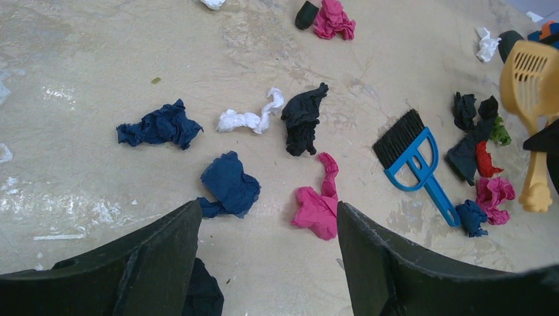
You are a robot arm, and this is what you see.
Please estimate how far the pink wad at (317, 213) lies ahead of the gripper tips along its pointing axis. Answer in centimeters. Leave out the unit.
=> 5.4
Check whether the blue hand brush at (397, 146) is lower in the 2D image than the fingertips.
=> no
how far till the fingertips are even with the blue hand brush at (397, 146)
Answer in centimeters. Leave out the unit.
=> 16.1
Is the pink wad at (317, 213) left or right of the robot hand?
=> right
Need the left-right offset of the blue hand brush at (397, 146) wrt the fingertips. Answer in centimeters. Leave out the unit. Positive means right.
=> 14.6
